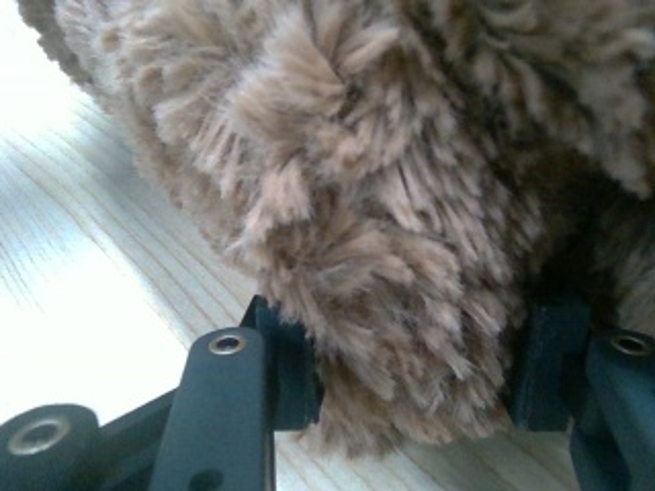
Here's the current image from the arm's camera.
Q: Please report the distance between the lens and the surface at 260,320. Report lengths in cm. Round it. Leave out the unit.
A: 8
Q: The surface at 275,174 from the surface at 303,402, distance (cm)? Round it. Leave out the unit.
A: 4
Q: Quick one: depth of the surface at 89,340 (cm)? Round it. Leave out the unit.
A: 15
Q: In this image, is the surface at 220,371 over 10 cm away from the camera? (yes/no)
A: No.
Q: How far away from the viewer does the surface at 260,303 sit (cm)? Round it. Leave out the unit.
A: 8
